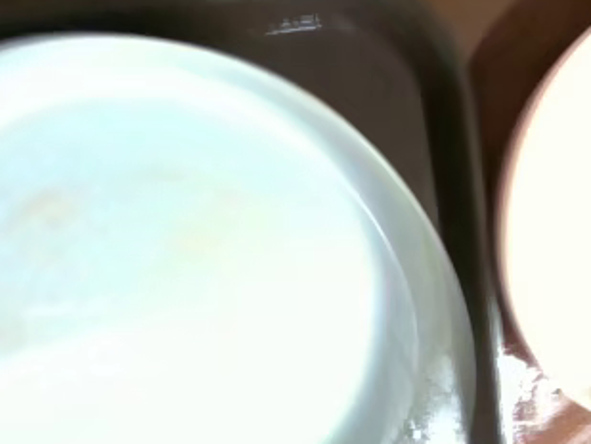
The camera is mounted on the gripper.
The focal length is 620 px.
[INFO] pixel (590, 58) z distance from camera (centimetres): 25.7
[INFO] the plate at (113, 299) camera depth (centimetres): 21.1
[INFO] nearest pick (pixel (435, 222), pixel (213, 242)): pixel (213, 242)
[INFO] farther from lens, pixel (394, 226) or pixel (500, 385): pixel (500, 385)
